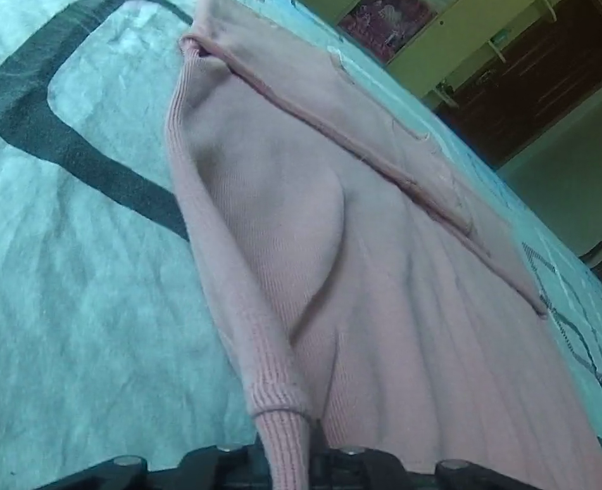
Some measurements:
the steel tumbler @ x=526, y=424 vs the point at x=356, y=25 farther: no steel tumbler in this image
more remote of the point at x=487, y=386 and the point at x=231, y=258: the point at x=487, y=386
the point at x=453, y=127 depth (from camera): 344.0 cm
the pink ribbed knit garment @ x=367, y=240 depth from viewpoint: 28.6 cm
